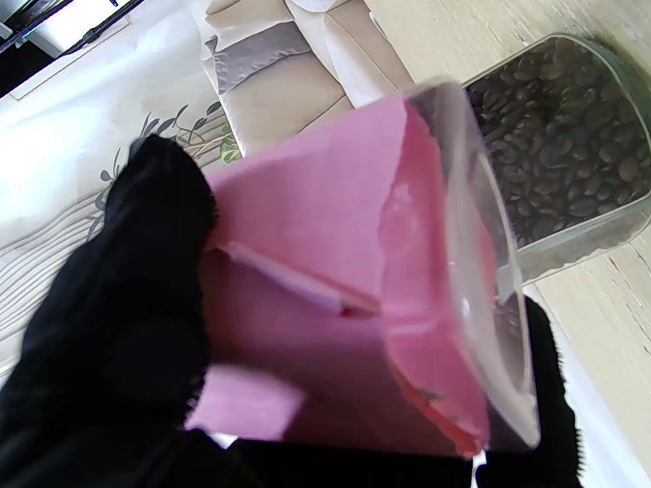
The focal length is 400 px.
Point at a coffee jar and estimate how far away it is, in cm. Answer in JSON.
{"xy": [559, 101], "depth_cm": 17.4}
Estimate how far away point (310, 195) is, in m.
0.082
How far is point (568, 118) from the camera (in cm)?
17.1
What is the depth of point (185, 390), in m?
0.061
